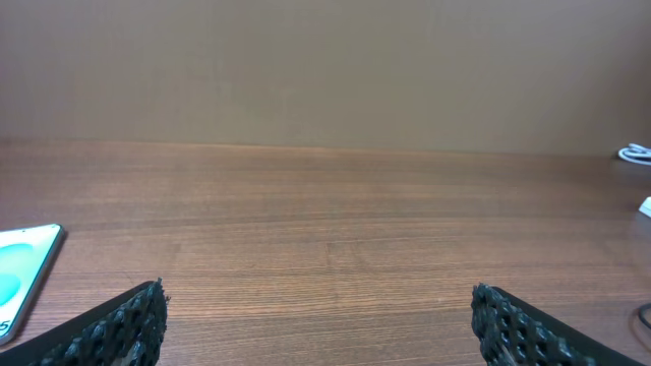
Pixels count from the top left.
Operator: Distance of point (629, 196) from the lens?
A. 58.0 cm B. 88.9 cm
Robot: A. 58.0 cm
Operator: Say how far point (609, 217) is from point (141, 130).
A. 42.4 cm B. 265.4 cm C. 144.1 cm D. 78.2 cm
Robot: D. 78.2 cm
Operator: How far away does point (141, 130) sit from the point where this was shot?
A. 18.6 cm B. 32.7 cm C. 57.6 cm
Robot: C. 57.6 cm
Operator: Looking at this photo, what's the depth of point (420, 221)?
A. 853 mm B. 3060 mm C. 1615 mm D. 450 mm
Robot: D. 450 mm
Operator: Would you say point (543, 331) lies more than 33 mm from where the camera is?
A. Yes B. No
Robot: A. Yes
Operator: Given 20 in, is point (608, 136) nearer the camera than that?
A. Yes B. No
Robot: B. No
